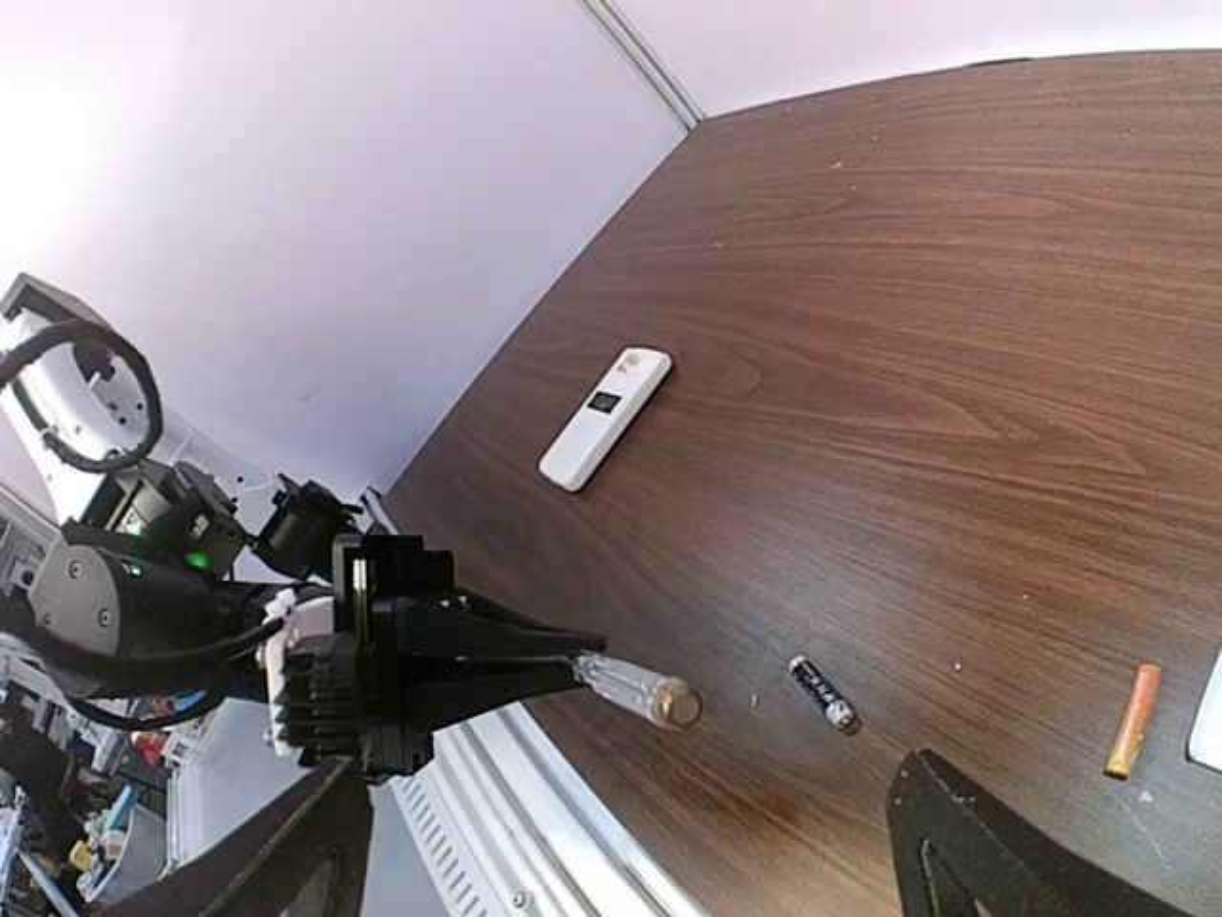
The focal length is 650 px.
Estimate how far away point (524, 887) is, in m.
0.302
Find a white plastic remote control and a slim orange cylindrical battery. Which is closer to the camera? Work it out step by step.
White plastic remote control: at (638, 371), depth: about 51.7 cm
Slim orange cylindrical battery: at (1142, 696), depth: about 17.4 cm
Compare the depths: 17.4 < 51.7
Answer: slim orange cylindrical battery
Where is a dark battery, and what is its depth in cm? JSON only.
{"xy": [837, 711], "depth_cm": 25.7}
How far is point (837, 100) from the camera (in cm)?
63.9
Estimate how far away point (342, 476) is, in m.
0.764
